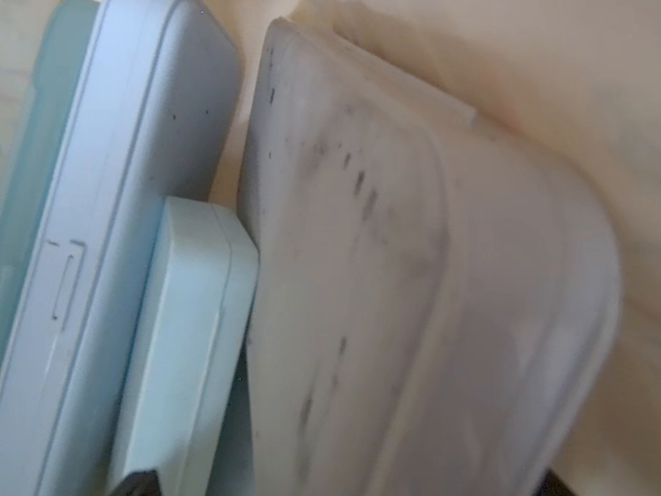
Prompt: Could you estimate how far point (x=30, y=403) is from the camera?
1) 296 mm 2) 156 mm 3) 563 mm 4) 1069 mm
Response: 2

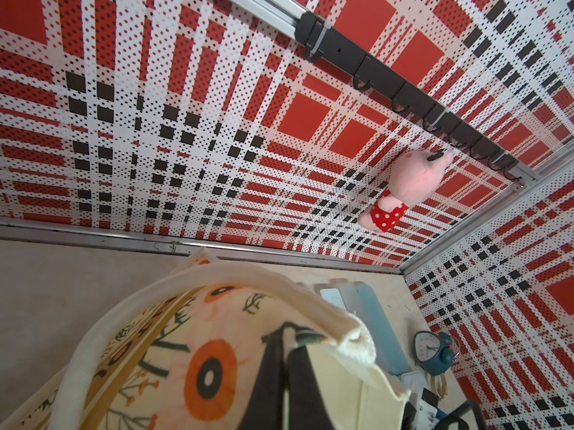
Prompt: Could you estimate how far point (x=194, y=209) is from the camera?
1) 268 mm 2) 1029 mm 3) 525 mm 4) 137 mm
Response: 3

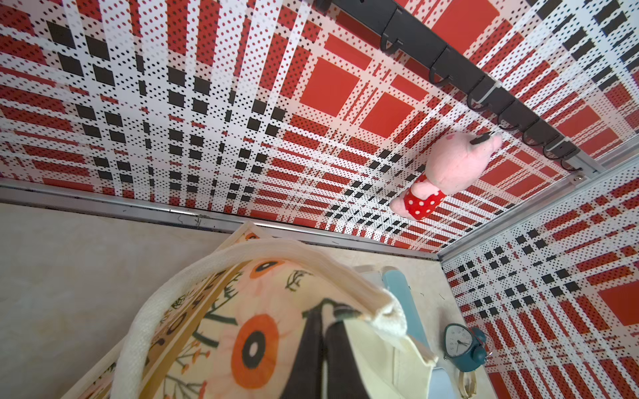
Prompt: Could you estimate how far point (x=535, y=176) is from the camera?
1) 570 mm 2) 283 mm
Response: 1

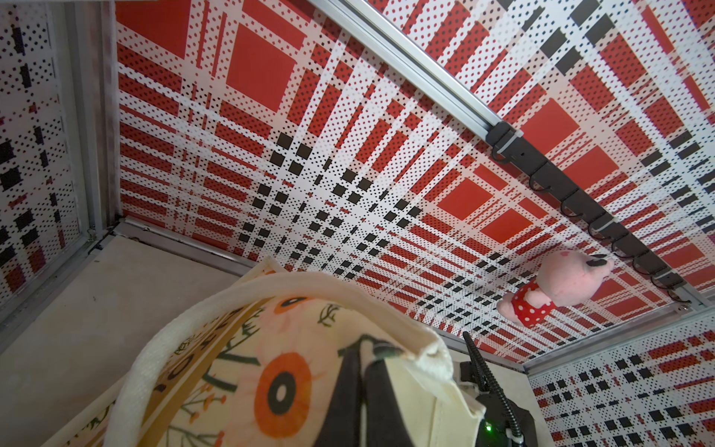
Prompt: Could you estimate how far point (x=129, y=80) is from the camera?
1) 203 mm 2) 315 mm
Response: 2

